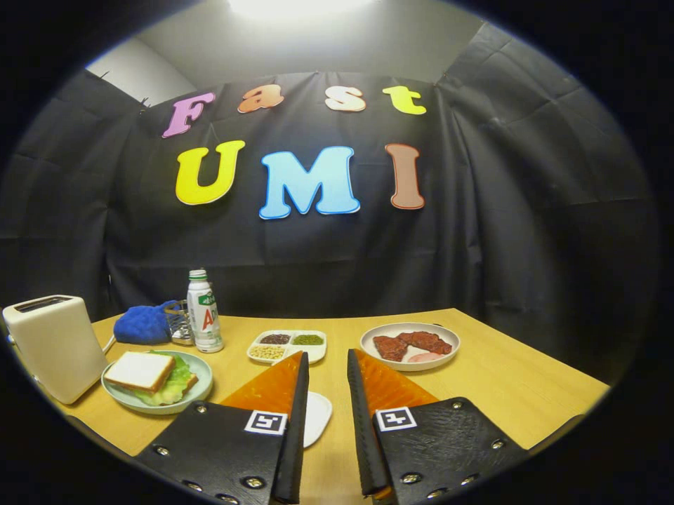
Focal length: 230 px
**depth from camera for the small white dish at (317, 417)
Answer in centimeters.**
Roughly 20.4cm.

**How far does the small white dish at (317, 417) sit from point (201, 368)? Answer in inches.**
Roughly 8.7in.

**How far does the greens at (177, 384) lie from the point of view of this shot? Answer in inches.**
Roughly 8.4in.

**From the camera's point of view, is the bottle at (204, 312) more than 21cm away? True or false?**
True.

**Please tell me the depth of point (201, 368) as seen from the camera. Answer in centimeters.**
Roughly 28.9cm.

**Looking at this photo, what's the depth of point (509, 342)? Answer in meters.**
Roughly 0.344m.

